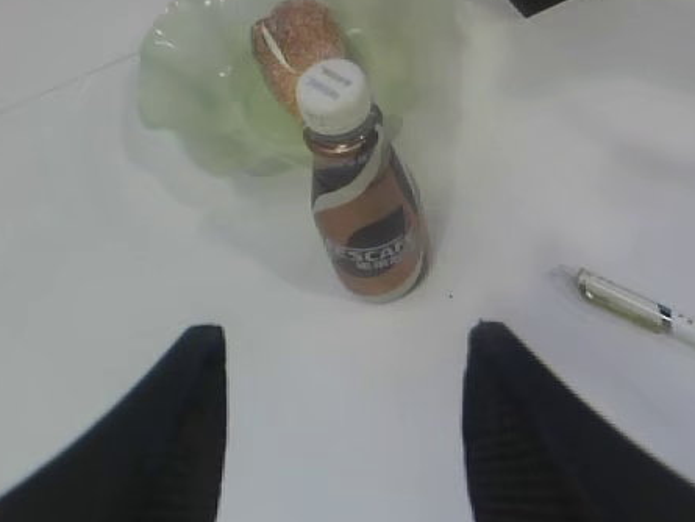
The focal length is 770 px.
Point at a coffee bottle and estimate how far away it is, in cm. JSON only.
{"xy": [364, 194], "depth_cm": 36.7}
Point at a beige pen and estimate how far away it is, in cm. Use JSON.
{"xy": [652, 314], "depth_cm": 40.4}
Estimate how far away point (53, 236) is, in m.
0.531
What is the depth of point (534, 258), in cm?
44.7
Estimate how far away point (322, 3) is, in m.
0.582
